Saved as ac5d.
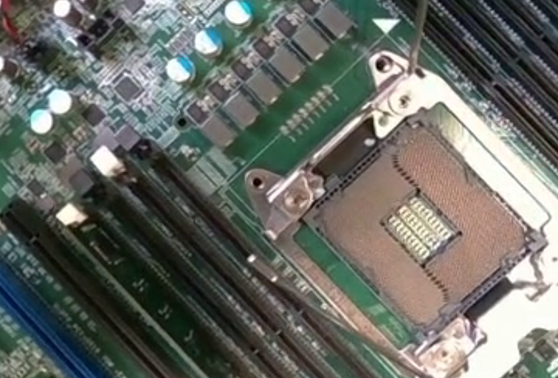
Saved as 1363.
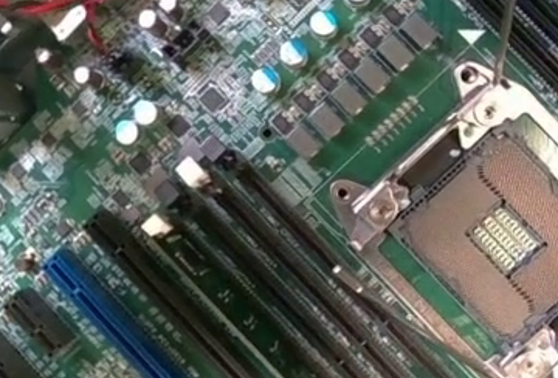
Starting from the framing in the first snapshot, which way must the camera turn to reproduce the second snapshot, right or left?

Left

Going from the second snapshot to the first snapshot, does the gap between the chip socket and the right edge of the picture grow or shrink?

Grow

